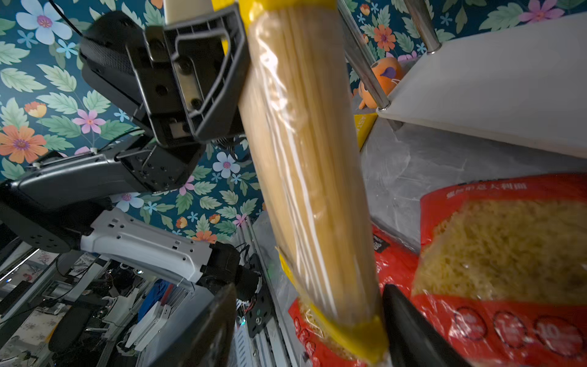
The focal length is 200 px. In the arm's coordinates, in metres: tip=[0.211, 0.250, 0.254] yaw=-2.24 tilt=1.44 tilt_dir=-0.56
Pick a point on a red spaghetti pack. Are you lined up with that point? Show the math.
Red spaghetti pack: at (500, 284)
Spot straight below the gripper: below the image
Offset right in the image ≈ 0.077 m
Offset up in the image ≈ 0.039 m
Image right, in the arm's axes = (cos(yaw), sin(yaw)) = (cos(-2.24), sin(-2.24)) = (-0.620, -0.784)
Image up, in the arm's axes = (-sin(yaw), cos(yaw)) = (0.784, -0.620)
Move = offset right * image right + offset up * image up = 0.077 * (-0.620, -0.784) + 0.039 * (0.784, -0.620) = (-0.017, -0.085) m
Target = tip + move = (0.211, 0.250) + (-0.017, -0.085) = (0.194, 0.165) m
Distance to move = sqrt((-0.017)^2 + (-0.085)^2) = 0.087 m
Lined up (within 0.02 m)? 0.087 >= 0.02, so no
